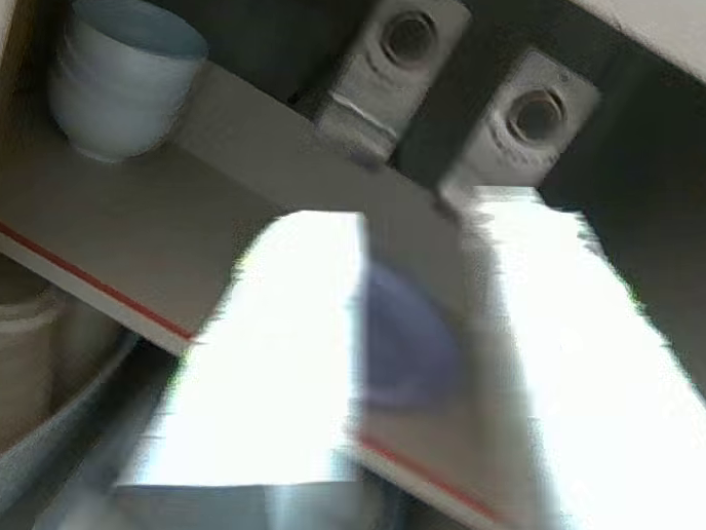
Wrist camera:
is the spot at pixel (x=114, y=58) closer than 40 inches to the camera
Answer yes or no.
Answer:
Yes.
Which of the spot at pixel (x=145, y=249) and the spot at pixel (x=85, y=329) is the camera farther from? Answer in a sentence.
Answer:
Depth comparison of the spot at pixel (x=145, y=249) and the spot at pixel (x=85, y=329): the farther is the spot at pixel (x=85, y=329).
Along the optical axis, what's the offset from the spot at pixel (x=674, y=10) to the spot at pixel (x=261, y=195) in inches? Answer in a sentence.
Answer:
The distance from the camera to the spot at pixel (x=261, y=195) minus the distance to the spot at pixel (x=674, y=10) comes out to 18 inches.
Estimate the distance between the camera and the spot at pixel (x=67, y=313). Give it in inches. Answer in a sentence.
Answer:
The depth of the spot at pixel (x=67, y=313) is 26 inches.
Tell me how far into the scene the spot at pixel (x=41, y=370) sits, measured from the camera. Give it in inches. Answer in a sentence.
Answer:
Looking through the camera, the spot at pixel (x=41, y=370) is about 24 inches away.
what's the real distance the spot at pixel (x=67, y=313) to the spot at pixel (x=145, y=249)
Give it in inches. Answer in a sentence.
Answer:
The distance from the spot at pixel (x=67, y=313) to the spot at pixel (x=145, y=249) is 7 inches.
